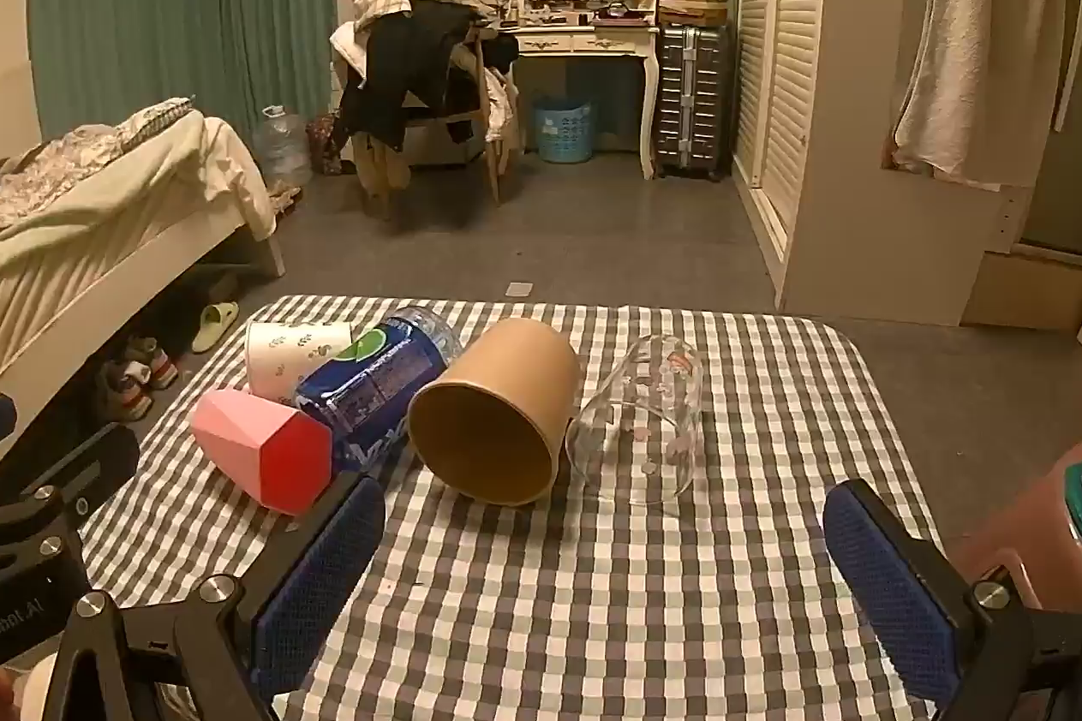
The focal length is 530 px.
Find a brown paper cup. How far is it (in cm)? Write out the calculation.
Location: (489, 425)
Edges: (470, 494), (512, 318)
Size in pixels = sqrt((512 - 470)**2 + (494 - 318)**2) = 181 px
Real size ~ 11.1 cm
Depth = focal length * real size / size in pixels = 530 * 11.1 / 181 = 32.5 cm
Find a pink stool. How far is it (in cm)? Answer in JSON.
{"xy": [1032, 541], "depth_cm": 33.6}
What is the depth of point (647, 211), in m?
2.072
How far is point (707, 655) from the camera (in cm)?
21.6
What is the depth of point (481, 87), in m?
1.761
